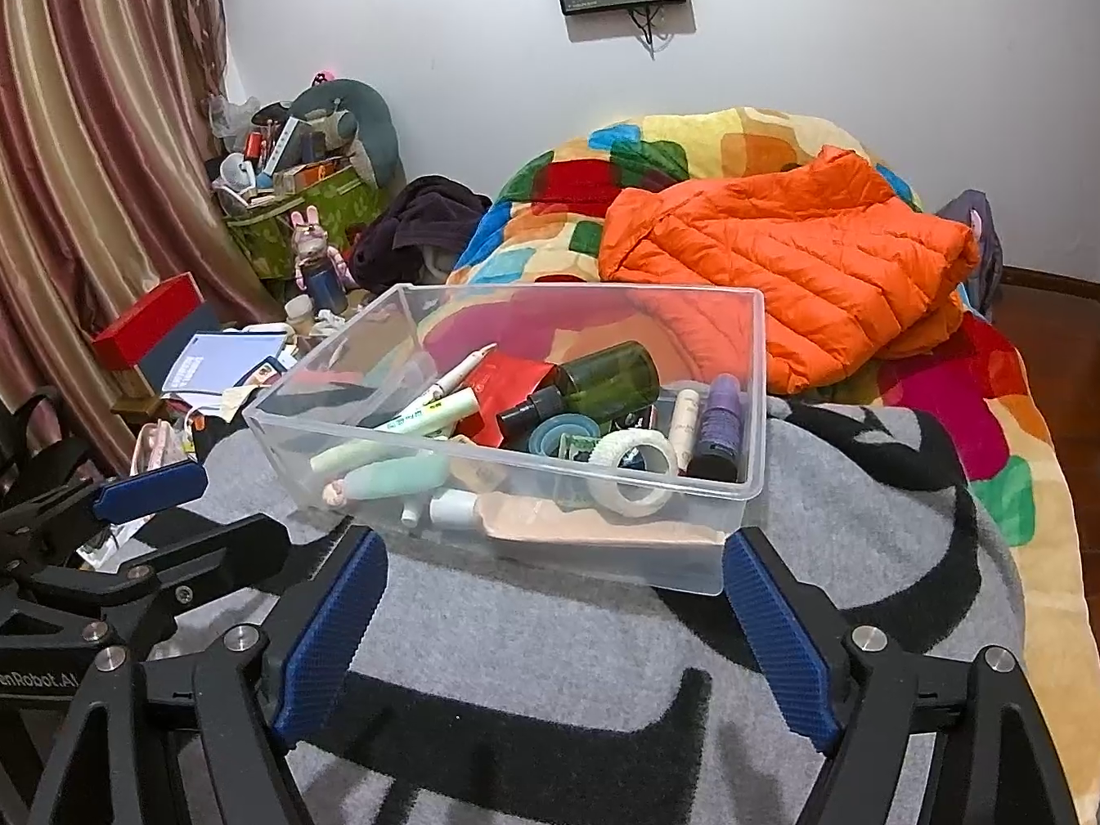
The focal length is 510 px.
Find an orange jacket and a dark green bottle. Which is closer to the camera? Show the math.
Orange jacket: at (858, 276), depth ≈ 42.7 cm
Dark green bottle: at (608, 383), depth ≈ 28.8 cm
Compare the depths: 28.8 < 42.7
Answer: dark green bottle
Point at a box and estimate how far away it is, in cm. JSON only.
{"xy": [413, 332], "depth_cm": 37.7}
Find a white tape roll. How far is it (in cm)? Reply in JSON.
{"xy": [658, 454], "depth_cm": 22.2}
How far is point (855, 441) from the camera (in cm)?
24.1
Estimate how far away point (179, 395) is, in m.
0.783
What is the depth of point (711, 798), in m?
0.132
